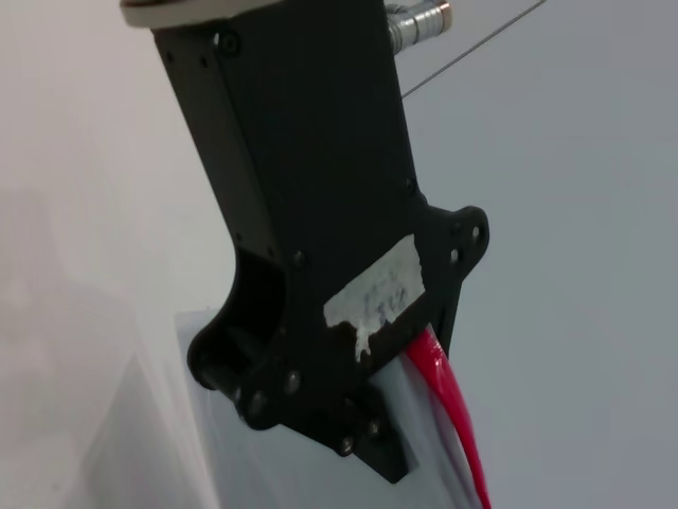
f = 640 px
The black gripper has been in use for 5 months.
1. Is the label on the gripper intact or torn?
Torn at the edge.
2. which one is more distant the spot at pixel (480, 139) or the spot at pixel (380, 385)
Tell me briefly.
the spot at pixel (480, 139)
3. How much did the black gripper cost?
Can't tell from the photo.
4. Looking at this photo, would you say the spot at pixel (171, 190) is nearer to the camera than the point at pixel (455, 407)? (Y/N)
N
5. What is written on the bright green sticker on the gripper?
The sticker is whitish, not green.
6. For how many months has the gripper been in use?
The gripper has been in use for 5 months.
